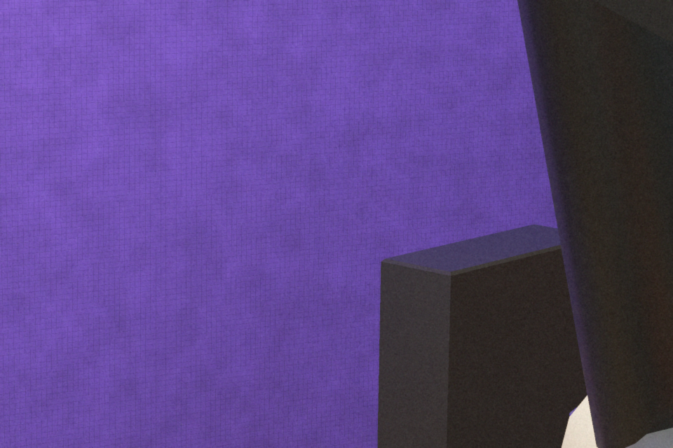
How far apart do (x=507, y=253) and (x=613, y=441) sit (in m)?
1.96

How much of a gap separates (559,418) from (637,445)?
208.9 centimetres

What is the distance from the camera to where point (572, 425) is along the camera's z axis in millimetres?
1044

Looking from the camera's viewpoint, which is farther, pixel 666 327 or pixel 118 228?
pixel 118 228

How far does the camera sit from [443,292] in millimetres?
2824

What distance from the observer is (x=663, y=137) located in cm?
92.7

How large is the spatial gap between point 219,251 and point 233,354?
0.560 feet

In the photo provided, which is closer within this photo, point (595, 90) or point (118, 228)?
point (595, 90)

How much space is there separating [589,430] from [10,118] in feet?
7.80

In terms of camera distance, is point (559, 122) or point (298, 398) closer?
point (559, 122)

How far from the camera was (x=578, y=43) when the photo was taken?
925 millimetres

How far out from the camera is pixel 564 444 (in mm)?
1050

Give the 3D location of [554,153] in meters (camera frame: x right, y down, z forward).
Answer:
(0.092, -0.030, 0.955)

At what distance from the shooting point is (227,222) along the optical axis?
3.51 m

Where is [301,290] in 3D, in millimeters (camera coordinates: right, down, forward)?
(-56, 107, 3589)

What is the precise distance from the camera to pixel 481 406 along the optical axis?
290.0 cm

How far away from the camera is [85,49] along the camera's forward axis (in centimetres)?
334.4

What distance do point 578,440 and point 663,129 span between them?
0.567 ft

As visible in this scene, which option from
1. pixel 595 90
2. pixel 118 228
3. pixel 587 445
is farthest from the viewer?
pixel 118 228

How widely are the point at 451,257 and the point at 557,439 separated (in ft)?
1.06

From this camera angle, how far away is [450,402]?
112.17 inches

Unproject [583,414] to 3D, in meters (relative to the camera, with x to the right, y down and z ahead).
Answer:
(0.114, 0.088, 1.039)

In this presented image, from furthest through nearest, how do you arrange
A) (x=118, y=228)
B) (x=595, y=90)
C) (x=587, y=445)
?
(x=118, y=228)
(x=587, y=445)
(x=595, y=90)
